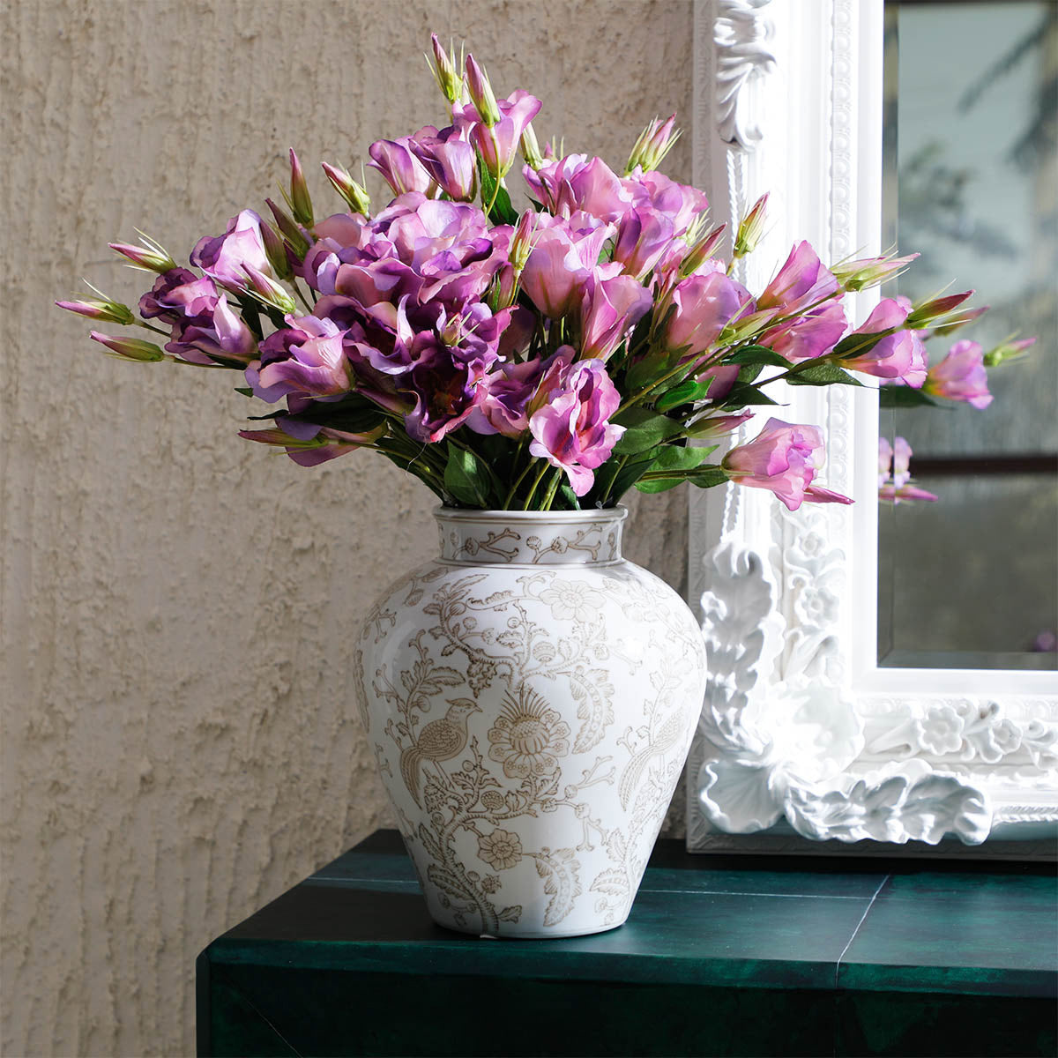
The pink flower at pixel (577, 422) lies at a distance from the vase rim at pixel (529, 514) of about 0.103 m.
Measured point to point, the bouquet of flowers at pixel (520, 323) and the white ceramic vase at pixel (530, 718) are 0.244 m apart.
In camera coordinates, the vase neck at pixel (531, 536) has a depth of 1.095 m.
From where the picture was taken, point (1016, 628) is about 1.282 m away.
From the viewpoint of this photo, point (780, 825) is 1.276 m away.
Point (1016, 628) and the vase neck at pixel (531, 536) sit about 0.414 m from each other.
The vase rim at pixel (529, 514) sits 1.090 m from the camera.
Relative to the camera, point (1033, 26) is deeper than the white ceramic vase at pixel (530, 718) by 0.212 m.
